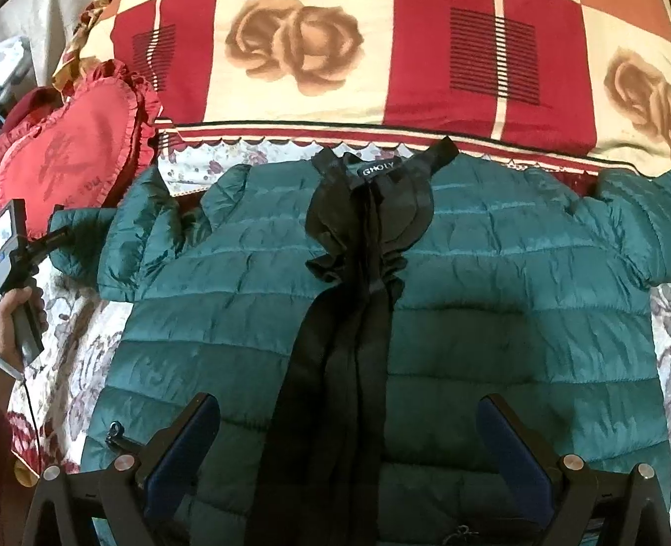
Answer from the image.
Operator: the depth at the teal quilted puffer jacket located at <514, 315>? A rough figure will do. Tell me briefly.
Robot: Roughly 7 inches.
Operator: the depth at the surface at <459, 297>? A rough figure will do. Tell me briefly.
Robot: Roughly 7 inches.
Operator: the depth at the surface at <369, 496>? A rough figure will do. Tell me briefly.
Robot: Roughly 5 inches.
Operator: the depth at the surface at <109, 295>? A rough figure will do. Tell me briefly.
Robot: Roughly 10 inches.
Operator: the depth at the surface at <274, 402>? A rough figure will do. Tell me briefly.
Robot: Roughly 6 inches.
